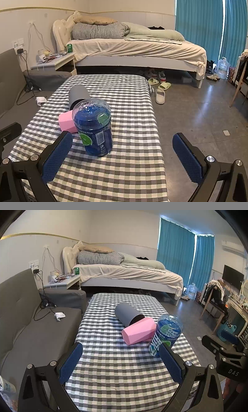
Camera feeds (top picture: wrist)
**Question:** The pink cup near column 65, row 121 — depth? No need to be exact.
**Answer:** It's about 26 cm away.

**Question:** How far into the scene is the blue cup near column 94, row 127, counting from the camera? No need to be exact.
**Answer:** The blue cup near column 94, row 127 sits about 19 cm away.

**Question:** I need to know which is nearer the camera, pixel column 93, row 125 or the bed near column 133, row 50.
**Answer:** Pixel column 93, row 125 is closest.

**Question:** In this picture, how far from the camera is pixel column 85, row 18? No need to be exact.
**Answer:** About 160 cm from the camera.

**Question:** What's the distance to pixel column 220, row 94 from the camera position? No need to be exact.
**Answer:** The depth is 142 cm.

